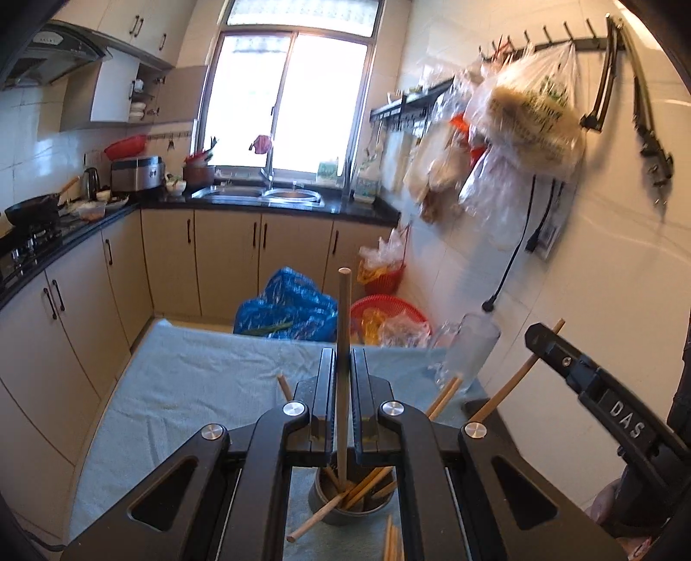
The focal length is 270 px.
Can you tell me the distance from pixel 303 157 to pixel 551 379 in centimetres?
185.1

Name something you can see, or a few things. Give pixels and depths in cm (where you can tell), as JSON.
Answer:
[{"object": "blue towel", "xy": [194, 389], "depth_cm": 36.8}, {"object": "darker chopstick", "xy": [344, 310]}, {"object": "cup", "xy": [351, 496], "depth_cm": 21.9}]

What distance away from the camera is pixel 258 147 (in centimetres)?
136.2

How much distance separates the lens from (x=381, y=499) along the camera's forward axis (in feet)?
0.673

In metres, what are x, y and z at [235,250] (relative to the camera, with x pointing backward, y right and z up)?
(-1.311, -0.571, 0.193)

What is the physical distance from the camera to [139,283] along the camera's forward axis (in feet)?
3.959

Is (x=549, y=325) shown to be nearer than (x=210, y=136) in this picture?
Yes

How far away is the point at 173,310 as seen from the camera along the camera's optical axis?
4.706 ft

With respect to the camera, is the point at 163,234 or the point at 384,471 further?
the point at 163,234

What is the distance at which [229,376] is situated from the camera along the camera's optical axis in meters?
0.412

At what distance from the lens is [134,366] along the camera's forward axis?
356mm

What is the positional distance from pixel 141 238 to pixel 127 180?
13.73 inches

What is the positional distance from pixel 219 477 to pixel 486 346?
462mm

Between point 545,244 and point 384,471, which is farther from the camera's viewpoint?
point 545,244

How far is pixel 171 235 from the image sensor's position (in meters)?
1.201

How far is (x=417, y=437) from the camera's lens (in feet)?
0.215

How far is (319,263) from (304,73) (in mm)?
1378

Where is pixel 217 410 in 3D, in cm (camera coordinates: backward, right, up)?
(-34.8, -19.5, -19.1)
